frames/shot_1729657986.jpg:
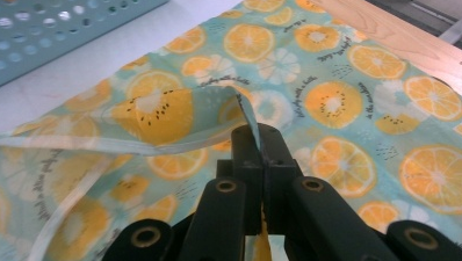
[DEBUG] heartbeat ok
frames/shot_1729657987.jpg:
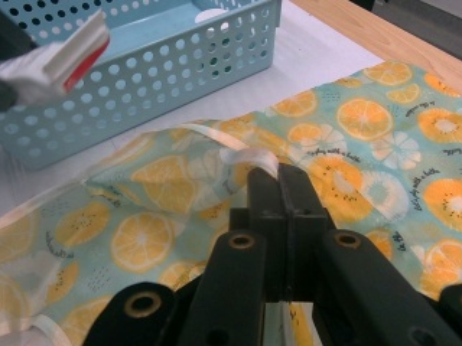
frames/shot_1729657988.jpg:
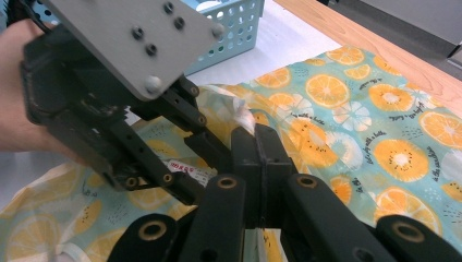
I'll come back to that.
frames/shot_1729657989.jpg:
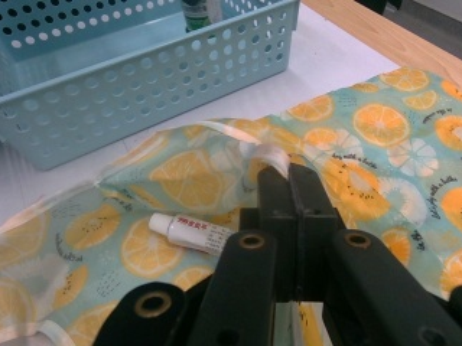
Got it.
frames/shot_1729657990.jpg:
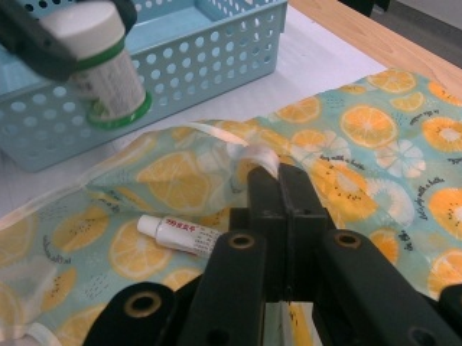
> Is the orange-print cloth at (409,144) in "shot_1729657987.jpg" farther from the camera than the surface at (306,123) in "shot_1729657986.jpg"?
yes
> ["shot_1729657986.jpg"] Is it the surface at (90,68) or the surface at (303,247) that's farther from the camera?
the surface at (90,68)
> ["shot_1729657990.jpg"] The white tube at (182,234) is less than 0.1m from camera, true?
no
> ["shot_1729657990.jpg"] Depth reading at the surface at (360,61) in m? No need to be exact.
roughly 0.36m
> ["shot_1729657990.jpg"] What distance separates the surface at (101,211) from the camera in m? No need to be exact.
roughly 0.24m
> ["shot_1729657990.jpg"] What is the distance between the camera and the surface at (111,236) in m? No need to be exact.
roughly 0.24m
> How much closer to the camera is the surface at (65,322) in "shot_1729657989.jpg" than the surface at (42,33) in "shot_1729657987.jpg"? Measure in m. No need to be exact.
0.18m
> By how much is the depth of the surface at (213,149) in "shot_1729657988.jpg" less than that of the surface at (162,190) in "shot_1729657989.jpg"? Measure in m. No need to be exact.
0.04m
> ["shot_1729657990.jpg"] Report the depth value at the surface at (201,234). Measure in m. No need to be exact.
roughly 0.22m
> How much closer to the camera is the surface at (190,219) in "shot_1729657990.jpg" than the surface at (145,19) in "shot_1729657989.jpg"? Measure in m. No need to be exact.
0.20m
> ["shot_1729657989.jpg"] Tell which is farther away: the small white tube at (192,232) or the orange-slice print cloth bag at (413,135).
the orange-slice print cloth bag
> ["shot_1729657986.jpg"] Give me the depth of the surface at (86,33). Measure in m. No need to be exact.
roughly 0.26m
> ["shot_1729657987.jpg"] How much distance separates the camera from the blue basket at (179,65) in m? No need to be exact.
roughly 0.28m
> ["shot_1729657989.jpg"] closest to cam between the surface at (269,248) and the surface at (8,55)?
the surface at (269,248)
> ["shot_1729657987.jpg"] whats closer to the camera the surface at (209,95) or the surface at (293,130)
the surface at (293,130)
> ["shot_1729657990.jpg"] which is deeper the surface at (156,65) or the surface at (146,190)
the surface at (156,65)
